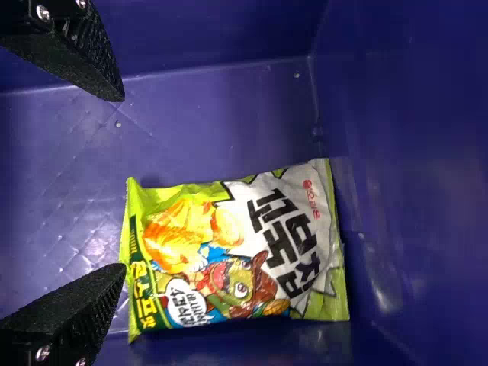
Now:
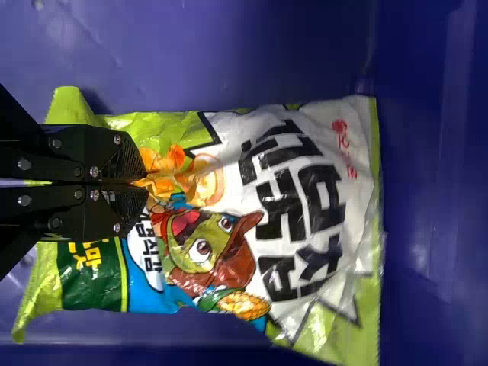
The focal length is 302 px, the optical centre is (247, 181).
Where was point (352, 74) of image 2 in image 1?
[308, 128]
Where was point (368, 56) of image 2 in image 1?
[316, 116]
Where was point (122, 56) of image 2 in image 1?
[166, 145]
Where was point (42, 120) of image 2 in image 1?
[124, 191]
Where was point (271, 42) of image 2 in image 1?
[253, 119]
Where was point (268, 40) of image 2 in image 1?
[252, 118]
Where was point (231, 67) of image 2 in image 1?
[231, 139]
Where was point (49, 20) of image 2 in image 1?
[123, 132]
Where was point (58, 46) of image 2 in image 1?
[129, 146]
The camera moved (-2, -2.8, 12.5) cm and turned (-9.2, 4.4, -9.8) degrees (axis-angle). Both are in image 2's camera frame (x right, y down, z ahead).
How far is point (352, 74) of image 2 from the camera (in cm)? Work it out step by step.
Match in image 1: (308, 128)
Lens distortion: small
Without the rotation = (308, 128) rotated by (9.2, -4.4, 9.8) degrees = (299, 87)
Parallax in x = 299 - 352 = -53 px
Pixels from centre = 299 - 247 = 52 px
Depth = (focal length * move right - pixels from centre * move ahead) / parallax = (302 * (-2) - 52 * 12.5) / (-53) = (-604 - 650) / (-53) = -1254 / (-53) = 23.7 cm
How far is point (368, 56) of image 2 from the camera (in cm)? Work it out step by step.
Match in image 1: (316, 116)
Lens distortion: small
Without the rotation = (316, 116) rotated by (9.2, -4.4, 9.8) degrees = (309, 76)
Parallax in x = 309 - 368 = -59 px
Pixels from centre = 309 - 247 = 62 px
Depth = (focal length * move right - pixels from centre * move ahead) / parallax = (302 * (-2) - 62 * 12.5) / (-59) = (-604 - 775) / (-59) = -1379 / (-59) = 23.4 cm
